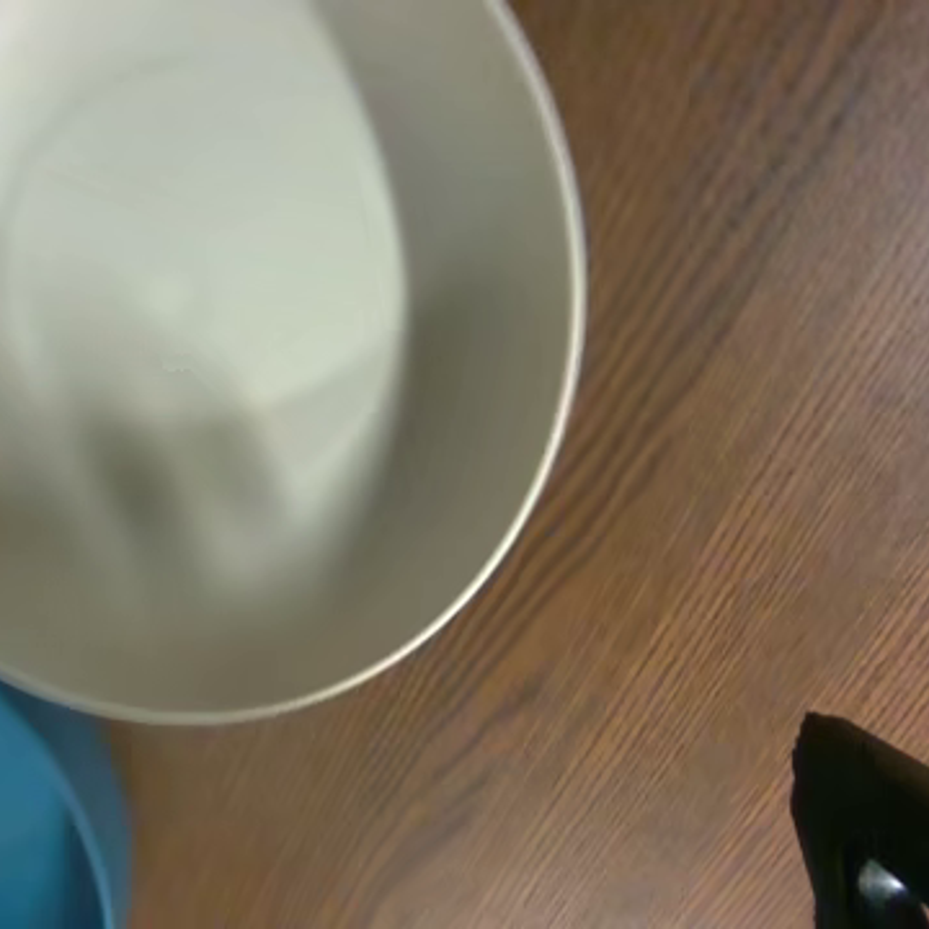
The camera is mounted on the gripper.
- how far left-right is the white bowl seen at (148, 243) relative to the hand
Answer in millimeters. Roughly is fine.
- Left 55mm
- How far does the TCP still need to travel forward to reach the level of the white bowl in millimeters? Roughly is fine.
- 156mm
- which way in the cam pic up or down so the jaws face the white bowl
- Up
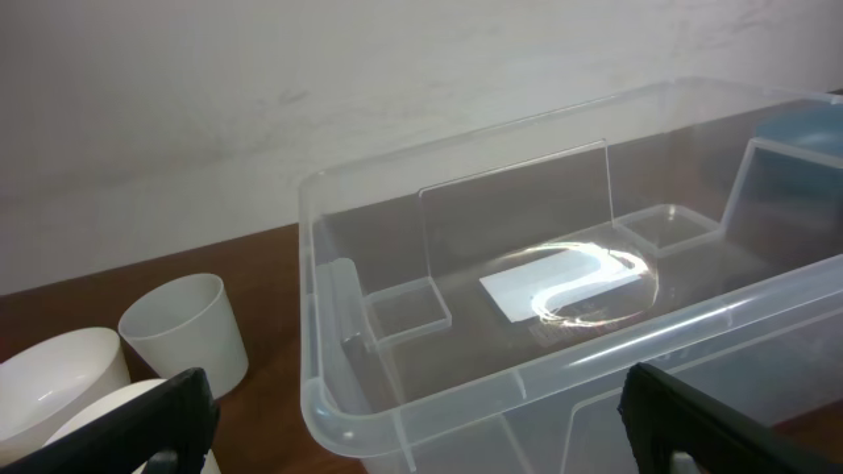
- how far left-right is the white bowl seen at (69, 370) relative to the hand
Answer in millimeters. Roughly is fine.
- Left 311mm
- How far does the TCP still need to travel forward to reach the level of the white bowl seen at (69, 370) in millimeters? Roughly is fine.
- 211mm
